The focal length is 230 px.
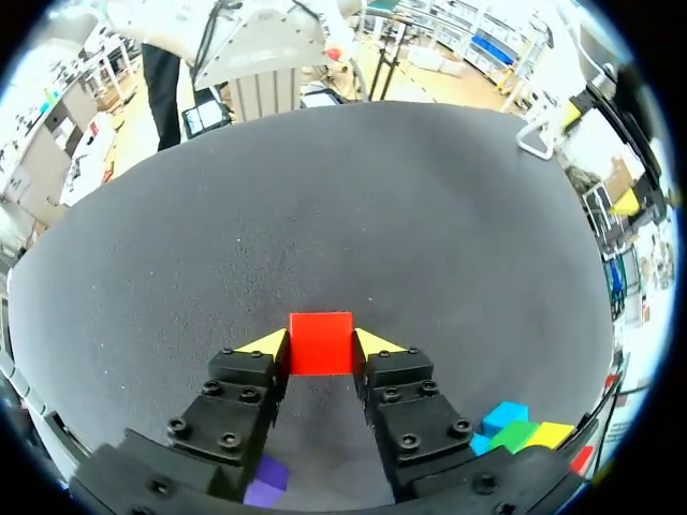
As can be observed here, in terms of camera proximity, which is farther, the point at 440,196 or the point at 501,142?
the point at 501,142

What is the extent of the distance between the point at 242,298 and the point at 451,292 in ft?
0.46

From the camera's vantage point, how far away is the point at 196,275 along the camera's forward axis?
0.425 feet

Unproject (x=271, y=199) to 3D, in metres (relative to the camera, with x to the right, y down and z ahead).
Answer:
(-0.041, -0.036, 0.153)

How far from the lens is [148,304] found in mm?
117

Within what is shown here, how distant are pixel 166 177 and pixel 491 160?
337 mm

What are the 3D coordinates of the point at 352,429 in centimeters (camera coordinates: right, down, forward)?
(1.4, 11.0, 10.6)

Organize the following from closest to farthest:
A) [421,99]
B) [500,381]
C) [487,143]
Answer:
[500,381]
[487,143]
[421,99]

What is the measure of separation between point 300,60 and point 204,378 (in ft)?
1.68

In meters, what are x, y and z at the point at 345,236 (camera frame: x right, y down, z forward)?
(0.010, -0.009, 0.149)

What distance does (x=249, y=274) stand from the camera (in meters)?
0.13

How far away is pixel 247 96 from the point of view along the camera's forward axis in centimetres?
38.9

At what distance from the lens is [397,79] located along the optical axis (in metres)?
1.59

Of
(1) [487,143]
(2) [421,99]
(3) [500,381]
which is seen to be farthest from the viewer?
(2) [421,99]

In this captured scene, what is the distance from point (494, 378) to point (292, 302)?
16.8cm

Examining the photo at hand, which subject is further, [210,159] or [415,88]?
[415,88]

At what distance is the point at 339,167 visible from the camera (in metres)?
0.17

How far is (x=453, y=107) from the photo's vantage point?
0.23 metres

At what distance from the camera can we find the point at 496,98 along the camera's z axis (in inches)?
74.85

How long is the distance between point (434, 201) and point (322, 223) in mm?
94

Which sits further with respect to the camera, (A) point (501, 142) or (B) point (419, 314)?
(A) point (501, 142)

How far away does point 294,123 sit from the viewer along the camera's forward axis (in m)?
0.18

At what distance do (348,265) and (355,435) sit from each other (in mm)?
111
